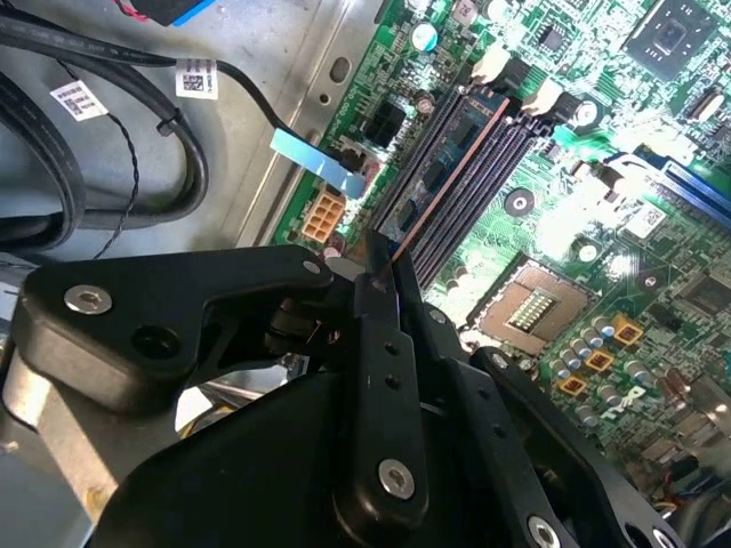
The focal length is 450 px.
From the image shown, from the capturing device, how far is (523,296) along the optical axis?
0.199m

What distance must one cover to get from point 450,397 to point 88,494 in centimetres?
6.3

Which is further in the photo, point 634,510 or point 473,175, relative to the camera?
point 473,175

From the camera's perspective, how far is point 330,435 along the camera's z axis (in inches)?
2.95

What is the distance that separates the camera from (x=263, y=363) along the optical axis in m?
0.104

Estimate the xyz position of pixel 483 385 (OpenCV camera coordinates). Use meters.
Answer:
(0.025, 0.024, 0.095)

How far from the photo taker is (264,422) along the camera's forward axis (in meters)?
0.071

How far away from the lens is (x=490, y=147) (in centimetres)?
16.2

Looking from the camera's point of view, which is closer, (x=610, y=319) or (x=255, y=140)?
(x=255, y=140)

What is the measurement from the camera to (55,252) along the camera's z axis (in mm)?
199

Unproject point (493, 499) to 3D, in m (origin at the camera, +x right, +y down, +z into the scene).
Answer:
(0.019, 0.034, 0.067)

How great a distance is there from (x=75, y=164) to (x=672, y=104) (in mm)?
215

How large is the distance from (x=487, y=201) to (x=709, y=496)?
0.535ft

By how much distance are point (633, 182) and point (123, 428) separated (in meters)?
0.184

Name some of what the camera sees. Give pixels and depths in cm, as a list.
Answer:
- ram (448,159): 16.5 cm
- small white connector (491,64): 13.9 cm

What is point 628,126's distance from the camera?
16.5cm

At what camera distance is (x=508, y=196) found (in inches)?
7.00
